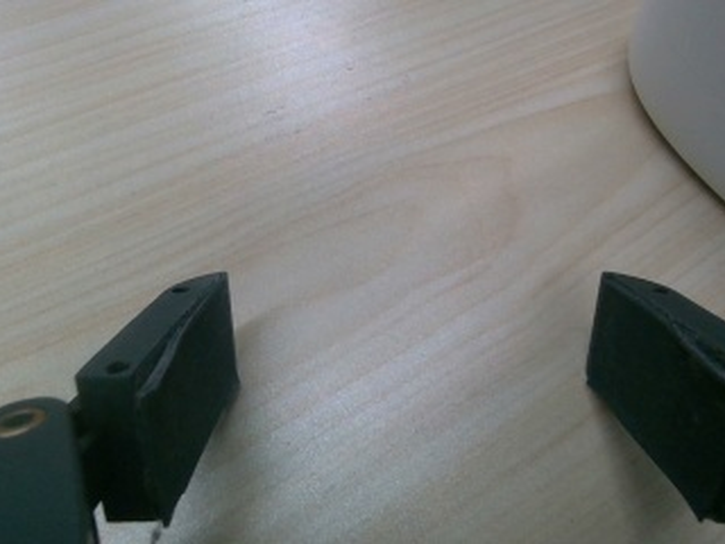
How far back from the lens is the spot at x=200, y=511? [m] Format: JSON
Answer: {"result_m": 0.098}
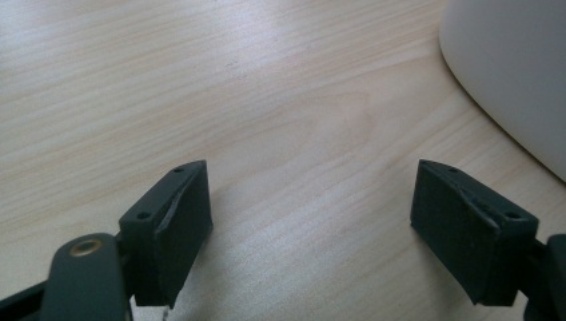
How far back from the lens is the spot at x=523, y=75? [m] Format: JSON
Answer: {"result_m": 0.114}
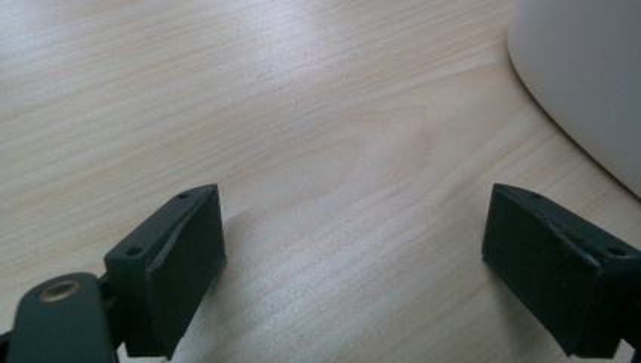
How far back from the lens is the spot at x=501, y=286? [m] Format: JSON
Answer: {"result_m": 0.104}
